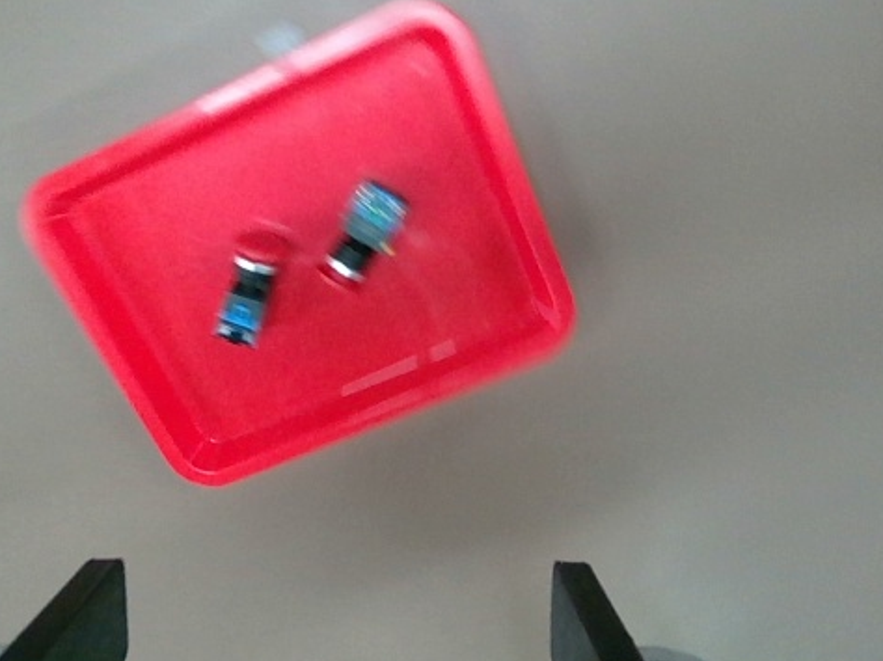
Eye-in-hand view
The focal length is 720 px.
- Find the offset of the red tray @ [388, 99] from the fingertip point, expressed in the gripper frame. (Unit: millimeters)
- 10 mm right, then 174 mm up, then 352 mm forward
